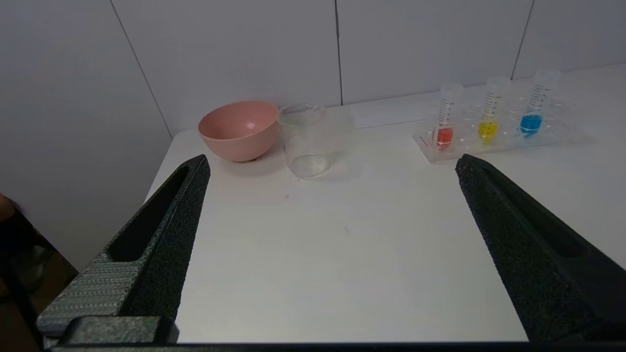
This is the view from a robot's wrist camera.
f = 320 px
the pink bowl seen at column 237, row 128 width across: 14.1cm.
